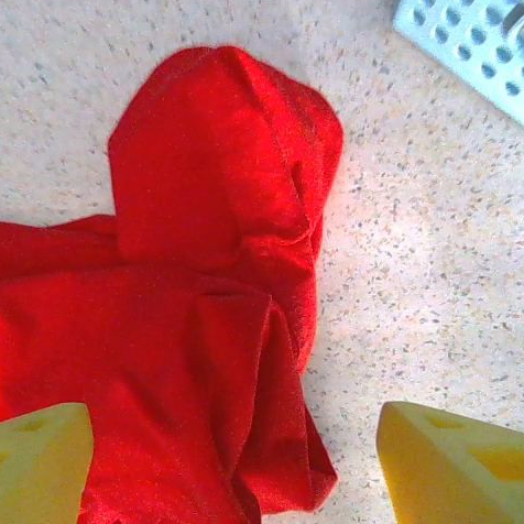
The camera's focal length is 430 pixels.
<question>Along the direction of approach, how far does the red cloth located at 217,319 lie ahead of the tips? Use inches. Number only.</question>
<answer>2.5</answer>
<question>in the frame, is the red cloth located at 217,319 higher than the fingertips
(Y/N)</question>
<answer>Y</answer>
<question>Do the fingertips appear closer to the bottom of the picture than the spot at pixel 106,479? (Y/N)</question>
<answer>N</answer>
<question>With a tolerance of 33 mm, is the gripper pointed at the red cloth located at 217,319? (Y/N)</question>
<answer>Y</answer>
